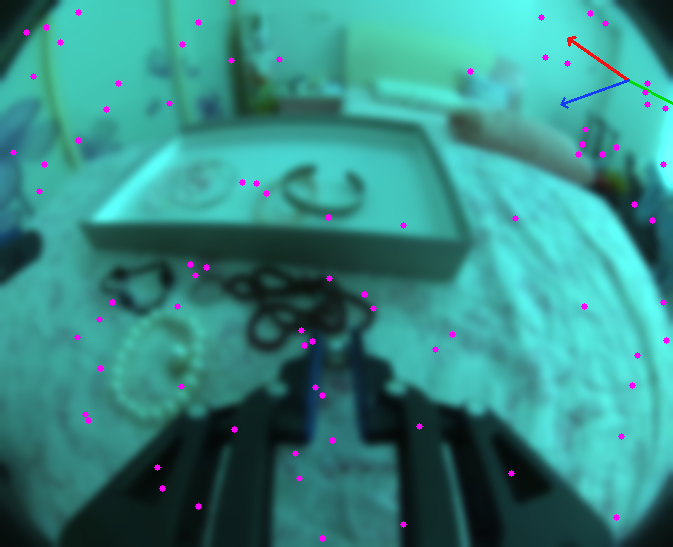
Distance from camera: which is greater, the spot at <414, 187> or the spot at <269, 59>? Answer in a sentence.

It would be the spot at <269, 59>.

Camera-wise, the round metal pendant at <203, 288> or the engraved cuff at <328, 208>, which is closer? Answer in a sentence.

That would be the round metal pendant.

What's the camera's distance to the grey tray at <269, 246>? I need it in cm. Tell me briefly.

Roughly 14.6 centimeters from the viewpoint.

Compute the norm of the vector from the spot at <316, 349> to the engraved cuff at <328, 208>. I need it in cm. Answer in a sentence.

It's about 10.5 centimeters.

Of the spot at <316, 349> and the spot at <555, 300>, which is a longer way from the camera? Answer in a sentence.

The spot at <555, 300> is the farther one.

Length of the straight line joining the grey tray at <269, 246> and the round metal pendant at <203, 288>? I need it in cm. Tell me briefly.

Best guess: 5.1 centimeters.

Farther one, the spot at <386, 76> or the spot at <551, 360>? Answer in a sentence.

The spot at <386, 76> sits farther back.

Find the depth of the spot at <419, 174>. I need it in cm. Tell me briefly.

Estimated at 23.1 centimeters.

